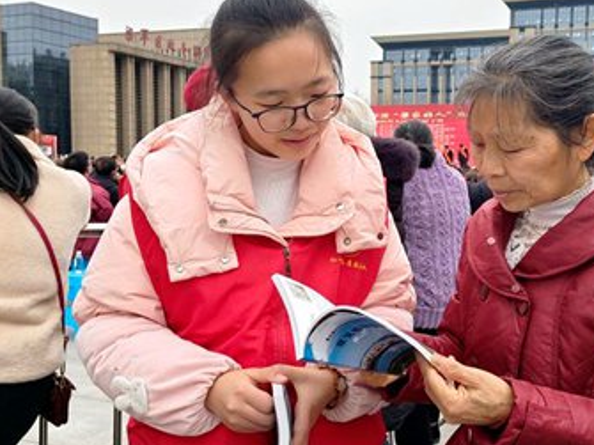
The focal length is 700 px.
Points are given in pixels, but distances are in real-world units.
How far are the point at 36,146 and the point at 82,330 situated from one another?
1.05 m

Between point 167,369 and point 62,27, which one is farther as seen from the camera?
point 62,27

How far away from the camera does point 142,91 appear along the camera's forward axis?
51492 mm

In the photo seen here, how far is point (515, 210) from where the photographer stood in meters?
1.25

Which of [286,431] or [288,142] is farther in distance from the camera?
[288,142]

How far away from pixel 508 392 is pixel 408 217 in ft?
6.63

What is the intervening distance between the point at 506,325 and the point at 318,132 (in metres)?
0.48

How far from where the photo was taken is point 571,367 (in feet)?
3.66

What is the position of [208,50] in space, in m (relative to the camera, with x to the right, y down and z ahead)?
(-0.16, -0.32, 1.33)

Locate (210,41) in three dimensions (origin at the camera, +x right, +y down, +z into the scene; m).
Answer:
(-0.16, -0.33, 1.31)

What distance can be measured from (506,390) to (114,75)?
165 feet

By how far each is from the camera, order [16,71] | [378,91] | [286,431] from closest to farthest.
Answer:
1. [286,431]
2. [16,71]
3. [378,91]

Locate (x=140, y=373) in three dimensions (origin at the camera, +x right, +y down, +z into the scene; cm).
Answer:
(-25, 24, 118)

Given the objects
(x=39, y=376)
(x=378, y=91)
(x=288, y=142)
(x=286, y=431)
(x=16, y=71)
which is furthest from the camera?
(x=378, y=91)

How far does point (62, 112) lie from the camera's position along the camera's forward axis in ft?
163

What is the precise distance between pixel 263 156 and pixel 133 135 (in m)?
51.0

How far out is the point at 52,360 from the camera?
206 cm

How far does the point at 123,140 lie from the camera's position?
50.6 m

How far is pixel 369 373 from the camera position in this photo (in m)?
1.19

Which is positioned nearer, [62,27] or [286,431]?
[286,431]

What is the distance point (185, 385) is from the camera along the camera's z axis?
1.15m

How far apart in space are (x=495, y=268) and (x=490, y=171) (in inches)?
6.9

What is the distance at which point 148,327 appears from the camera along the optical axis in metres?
1.23
